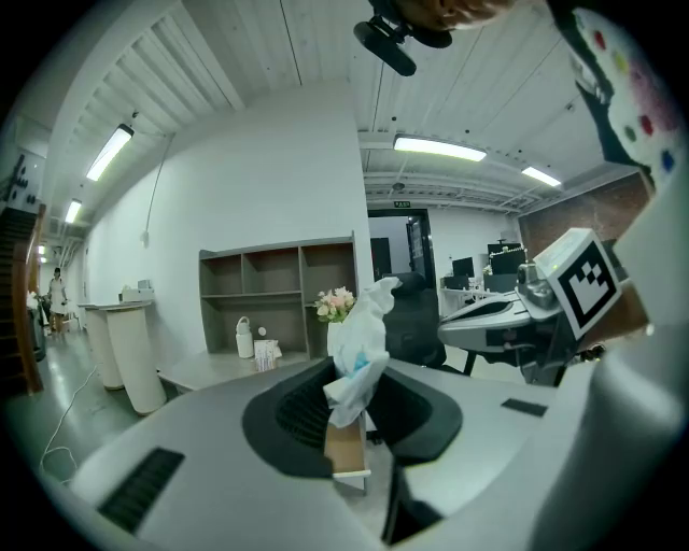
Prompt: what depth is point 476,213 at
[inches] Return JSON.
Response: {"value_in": 126.2}

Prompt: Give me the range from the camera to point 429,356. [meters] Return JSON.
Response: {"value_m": 0.960}

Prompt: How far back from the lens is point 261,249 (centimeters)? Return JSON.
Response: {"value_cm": 73.0}

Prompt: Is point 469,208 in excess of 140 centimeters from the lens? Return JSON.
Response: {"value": true}

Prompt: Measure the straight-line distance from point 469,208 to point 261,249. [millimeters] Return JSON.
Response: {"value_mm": 4520}

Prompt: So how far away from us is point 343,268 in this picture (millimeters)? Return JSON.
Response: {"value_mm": 831}

